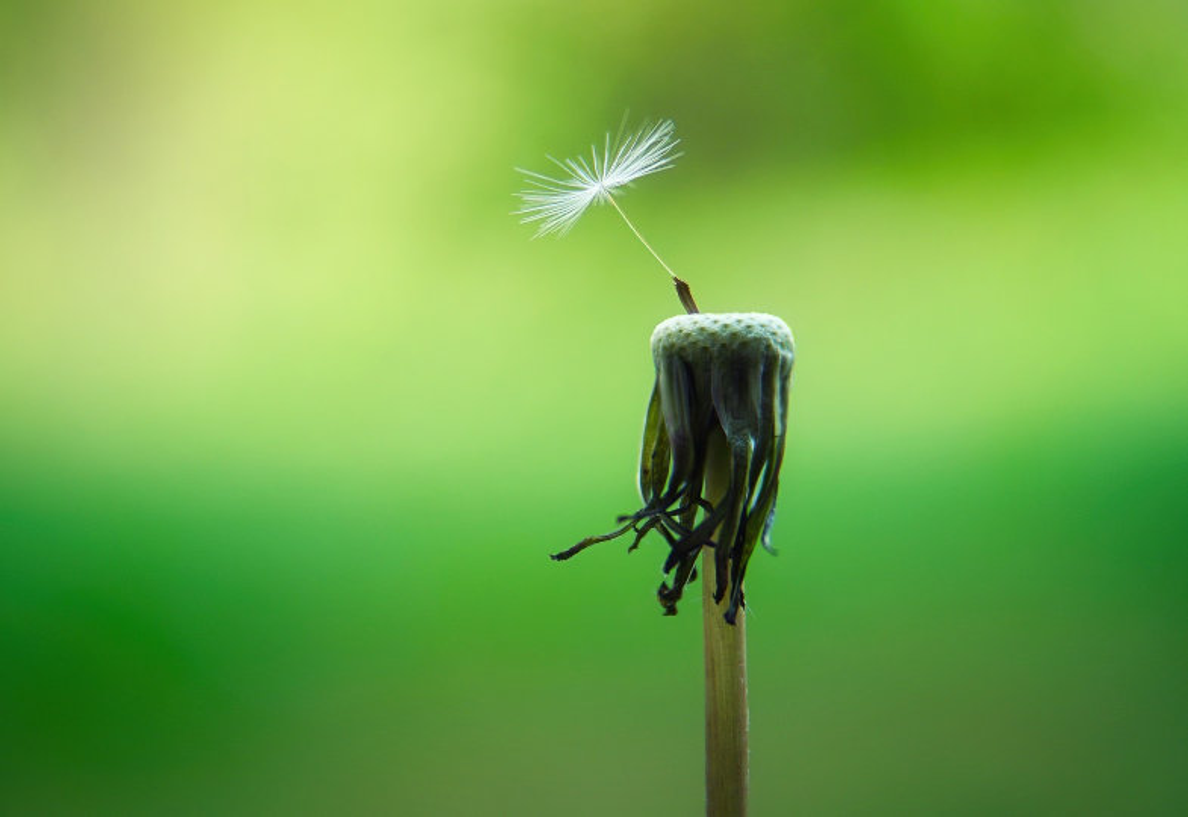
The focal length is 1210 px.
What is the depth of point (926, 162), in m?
0.099
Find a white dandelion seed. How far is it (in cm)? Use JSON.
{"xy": [598, 180], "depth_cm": 8.7}
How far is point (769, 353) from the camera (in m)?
0.064
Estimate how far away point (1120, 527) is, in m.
0.096
